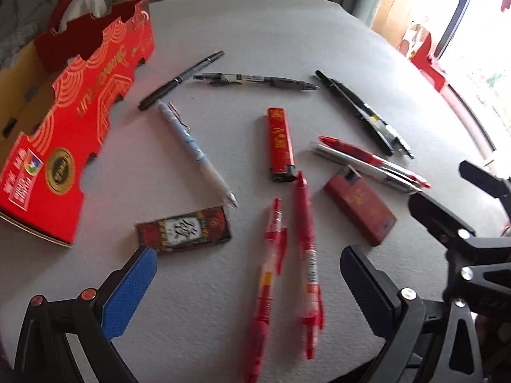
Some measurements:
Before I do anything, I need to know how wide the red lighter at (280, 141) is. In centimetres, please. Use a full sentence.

The real width of the red lighter at (280, 141) is roughly 2.0cm.

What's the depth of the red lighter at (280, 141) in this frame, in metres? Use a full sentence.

The camera is separated from the red lighter at (280, 141) by 0.181m.

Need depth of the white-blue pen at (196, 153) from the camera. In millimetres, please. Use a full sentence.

Measured from the camera, the white-blue pen at (196, 153) is 171mm away.

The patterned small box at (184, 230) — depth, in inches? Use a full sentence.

The patterned small box at (184, 230) is at a depth of 5.5in.

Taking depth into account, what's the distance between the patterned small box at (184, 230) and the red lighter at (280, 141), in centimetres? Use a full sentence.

As the crow flies, the patterned small box at (184, 230) to the red lighter at (280, 141) is 10.6cm.

